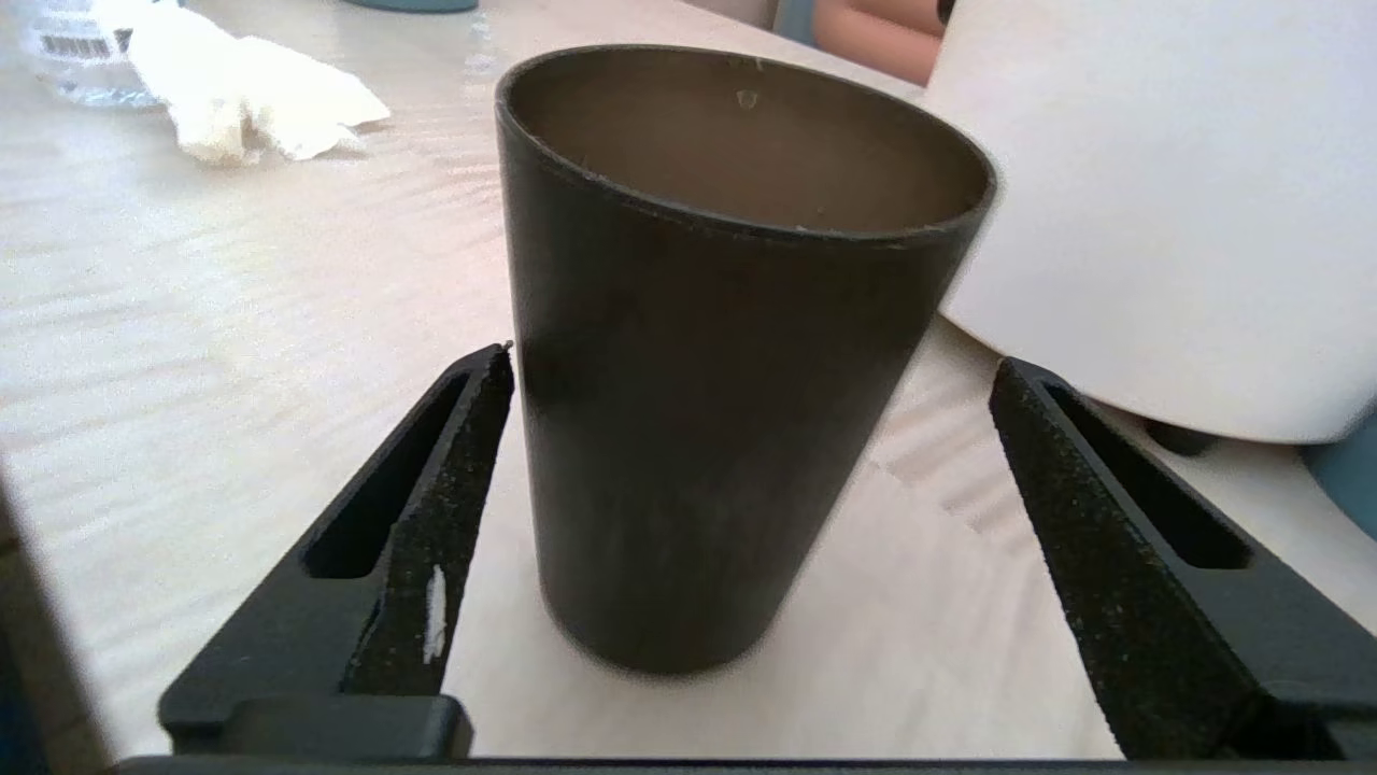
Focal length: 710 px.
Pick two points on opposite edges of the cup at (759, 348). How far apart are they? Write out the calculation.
Actual size ≈ 7.2 cm
Edges: (519, 369), (922, 335)
Apparent size = √((922 - 519)² + (369 - 335)²) = 404 px
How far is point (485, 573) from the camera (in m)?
0.192
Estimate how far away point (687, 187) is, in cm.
15.3
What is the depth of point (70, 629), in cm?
16.3
